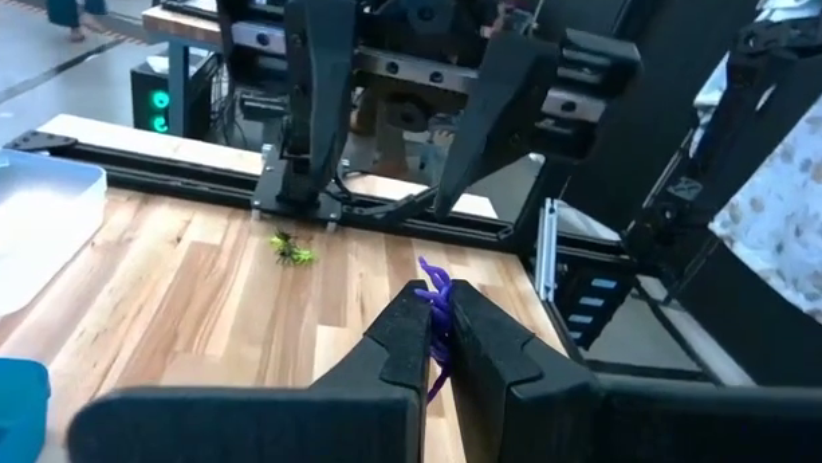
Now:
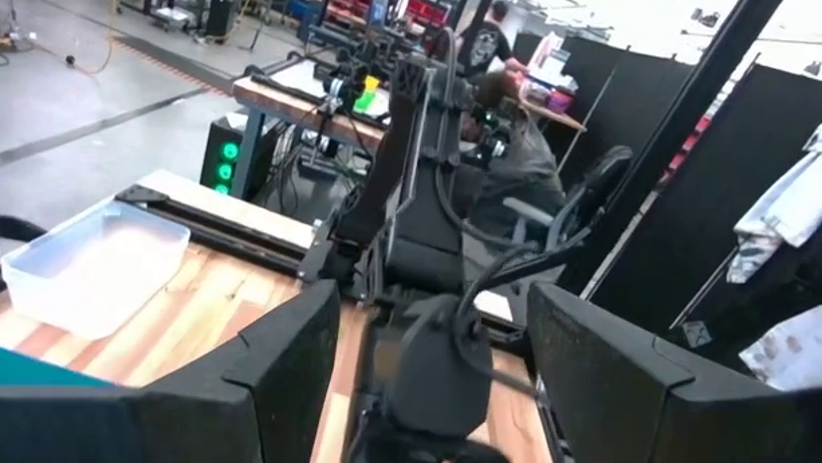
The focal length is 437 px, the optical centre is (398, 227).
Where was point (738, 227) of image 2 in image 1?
[697, 101]
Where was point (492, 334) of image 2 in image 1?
[480, 235]
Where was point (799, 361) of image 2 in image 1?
[763, 220]
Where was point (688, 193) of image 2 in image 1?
[647, 75]
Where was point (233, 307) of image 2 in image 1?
[182, 252]
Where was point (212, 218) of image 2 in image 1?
[136, 157]
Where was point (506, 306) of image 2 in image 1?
[488, 205]
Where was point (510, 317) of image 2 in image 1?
[494, 215]
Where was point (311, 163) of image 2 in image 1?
[254, 101]
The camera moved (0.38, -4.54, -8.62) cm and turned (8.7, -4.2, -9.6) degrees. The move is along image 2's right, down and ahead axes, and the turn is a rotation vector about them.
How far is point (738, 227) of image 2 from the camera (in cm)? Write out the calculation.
Same point in image 1: (697, 101)
Lens distortion: small
Without the rotation = (697, 101) rotated by (-8.7, 4.2, 9.6) degrees = (751, 220)
Parallax in x = 751 - 738 = 13 px
Pixels from centre = 751 - 398 = 353 px
Depth = (focal length * move right - pixels from centre * move ahead) / parallax = (437 * 0.38 - 353 * (-8.62)) / 13 = (166.06 - (-3042.86)) / 13 = 3208.92 / 13 = 246.8 cm
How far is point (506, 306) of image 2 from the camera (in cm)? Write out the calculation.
Same point in image 1: (488, 205)
Lens distortion: small
Without the rotation = (488, 205) rotated by (-8.7, 4.2, 9.6) degrees = (519, 290)
Parallax in y = 290 - 306 = -16 px
Pixels from centre = 290 - 227 = 63 px
Depth = (focal length * move down - pixels from centre * move ahead) / parallax = (437 * (-4.54) - 63 * (-8.62)) / (-16) = (-1983.98 - (-543.06)) / (-16) = -1440.92 / (-16) = 90.1 cm
